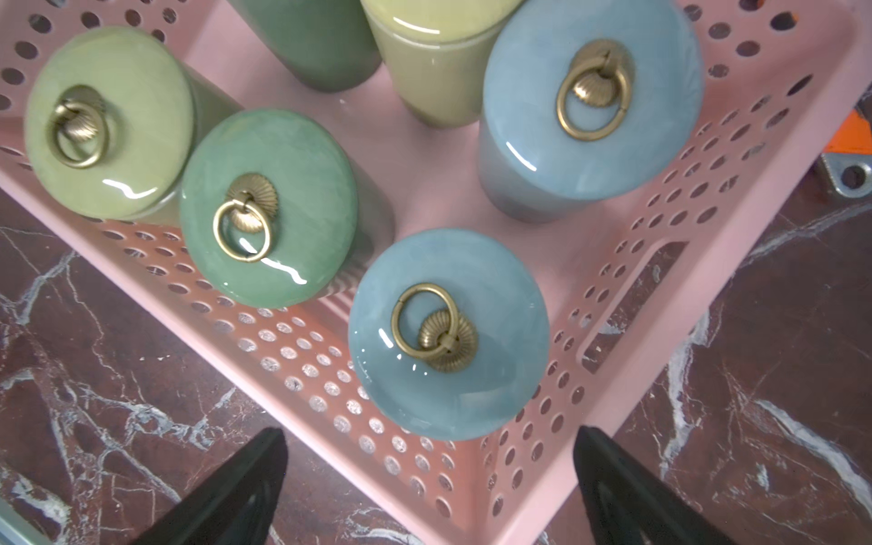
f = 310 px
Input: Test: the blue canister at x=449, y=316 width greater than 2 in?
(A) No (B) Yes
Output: (B)
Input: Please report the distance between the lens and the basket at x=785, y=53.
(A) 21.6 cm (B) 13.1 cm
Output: (B)
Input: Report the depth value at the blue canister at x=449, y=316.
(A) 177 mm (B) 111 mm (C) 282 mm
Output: (B)
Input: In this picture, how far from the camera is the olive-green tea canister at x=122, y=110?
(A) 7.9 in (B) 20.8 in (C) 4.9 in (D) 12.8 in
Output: (C)
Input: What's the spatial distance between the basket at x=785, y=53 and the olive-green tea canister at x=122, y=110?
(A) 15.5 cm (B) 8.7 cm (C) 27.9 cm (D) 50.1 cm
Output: (C)
